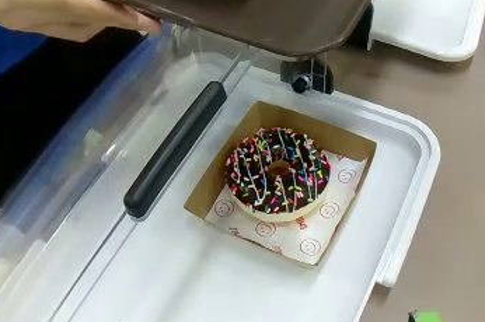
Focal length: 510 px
the sprinkled chocolate-iced donut how wide
Use mm. Answer: 87mm
How far into the scene is the sprinkled chocolate-iced donut, counting from the camera? Use mm. Answer: 447mm
